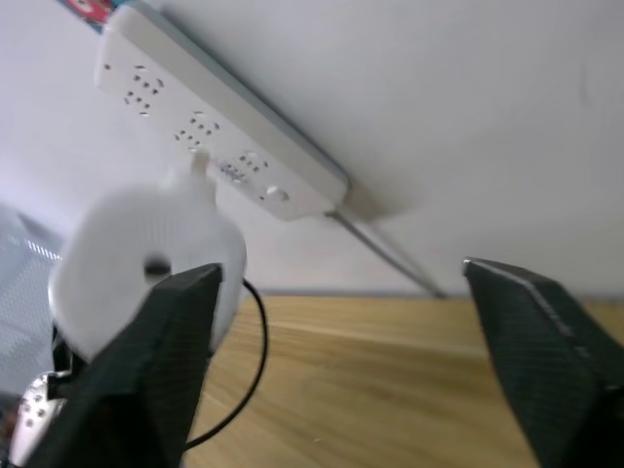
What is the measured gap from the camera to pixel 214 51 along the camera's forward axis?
9.00 inches

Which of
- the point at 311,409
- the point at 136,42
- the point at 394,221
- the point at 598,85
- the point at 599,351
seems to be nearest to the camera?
the point at 599,351

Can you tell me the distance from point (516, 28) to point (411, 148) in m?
0.092

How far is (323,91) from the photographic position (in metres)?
0.221

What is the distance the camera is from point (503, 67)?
0.161 meters

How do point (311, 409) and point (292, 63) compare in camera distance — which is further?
point (311, 409)

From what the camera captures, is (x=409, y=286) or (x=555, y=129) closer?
(x=555, y=129)

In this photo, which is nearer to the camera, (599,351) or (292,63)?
(599,351)

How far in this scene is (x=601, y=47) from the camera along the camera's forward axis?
138 mm

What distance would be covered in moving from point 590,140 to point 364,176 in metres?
0.138

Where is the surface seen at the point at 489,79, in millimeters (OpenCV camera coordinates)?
(80, -70, 169)

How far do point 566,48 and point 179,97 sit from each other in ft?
0.658

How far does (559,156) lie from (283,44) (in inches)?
6.10

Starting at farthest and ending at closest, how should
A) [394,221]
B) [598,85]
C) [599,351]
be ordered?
[394,221]
[598,85]
[599,351]

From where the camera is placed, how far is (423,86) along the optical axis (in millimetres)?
188

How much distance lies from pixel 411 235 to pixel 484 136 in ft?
0.422

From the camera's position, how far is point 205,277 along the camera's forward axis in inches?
3.55

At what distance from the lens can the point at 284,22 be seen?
0.192m

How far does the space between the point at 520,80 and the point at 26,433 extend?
1.200ft

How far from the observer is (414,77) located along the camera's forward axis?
0.608 feet

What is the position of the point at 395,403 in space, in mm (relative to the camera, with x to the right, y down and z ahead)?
(76, 153, 346)

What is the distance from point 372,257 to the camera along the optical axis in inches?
14.46

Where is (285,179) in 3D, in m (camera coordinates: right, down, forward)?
(-0.019, -0.039, 0.267)
